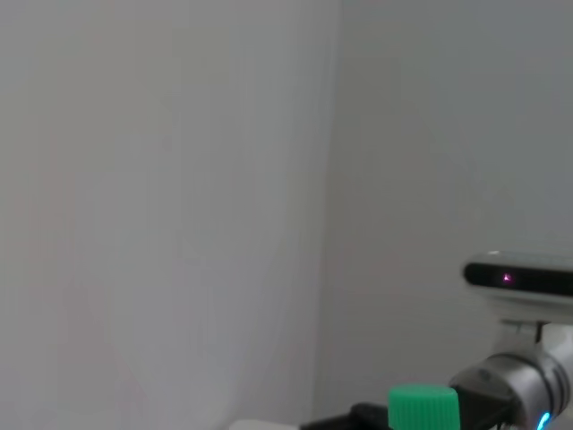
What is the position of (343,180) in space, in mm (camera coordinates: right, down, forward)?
(105, -62, 909)

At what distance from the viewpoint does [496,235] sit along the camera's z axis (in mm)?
826

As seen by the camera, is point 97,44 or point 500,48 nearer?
point 97,44

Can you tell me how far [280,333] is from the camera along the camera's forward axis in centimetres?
84.8

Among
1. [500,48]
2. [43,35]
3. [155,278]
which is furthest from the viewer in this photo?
[500,48]

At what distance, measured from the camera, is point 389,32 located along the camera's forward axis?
0.86m

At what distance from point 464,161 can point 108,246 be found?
22.07 inches

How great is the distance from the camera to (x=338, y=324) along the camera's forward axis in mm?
925

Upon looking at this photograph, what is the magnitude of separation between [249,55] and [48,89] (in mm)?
296

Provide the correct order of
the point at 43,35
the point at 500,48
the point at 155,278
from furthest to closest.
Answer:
the point at 500,48 → the point at 155,278 → the point at 43,35

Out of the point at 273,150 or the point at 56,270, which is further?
the point at 273,150

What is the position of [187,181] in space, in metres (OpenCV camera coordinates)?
(-0.103, -0.040, 0.602)

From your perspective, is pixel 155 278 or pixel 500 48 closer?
pixel 155 278

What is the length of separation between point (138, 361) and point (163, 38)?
326 mm

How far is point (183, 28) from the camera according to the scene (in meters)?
0.56

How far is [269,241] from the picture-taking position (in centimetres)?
78.0

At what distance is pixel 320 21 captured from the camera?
0.84 m

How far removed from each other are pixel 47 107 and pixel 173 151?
0.531 ft

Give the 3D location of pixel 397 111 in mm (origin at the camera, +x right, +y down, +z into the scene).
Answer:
(185, -168, 869)

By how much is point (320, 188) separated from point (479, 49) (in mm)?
318

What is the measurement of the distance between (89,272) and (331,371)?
55.6 cm

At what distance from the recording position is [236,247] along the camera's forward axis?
0.71 meters

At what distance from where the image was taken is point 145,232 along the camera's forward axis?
1.809 feet
